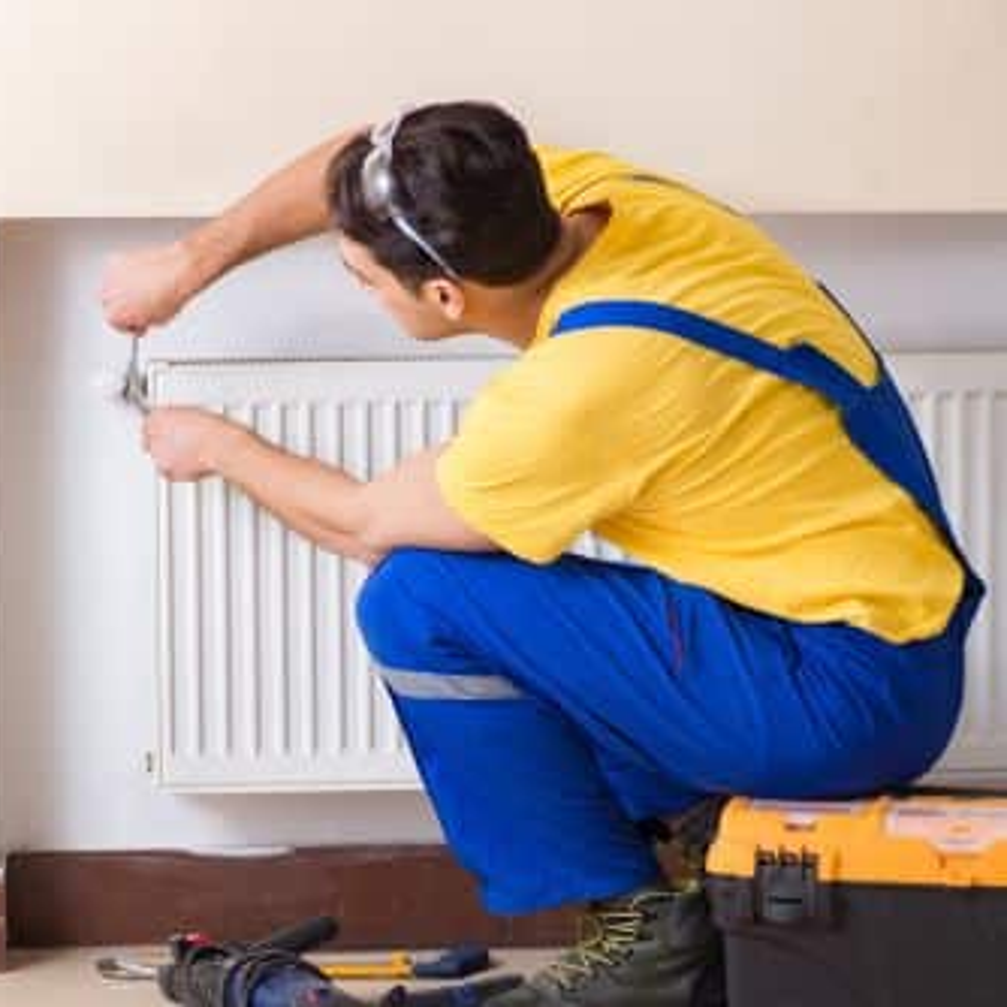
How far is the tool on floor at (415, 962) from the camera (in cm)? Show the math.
Endpoints: (326, 976), (492, 958)
Actual size: about 17.9 cm
Size in pixels = sqrt((492 - 326)^2 + (976 - 958)^2) = 167 px
Focal length: about 3880 px
Depth = focal length * actual size / size in pixels = 3880 * 17.9 / 167 = 415.9 cm
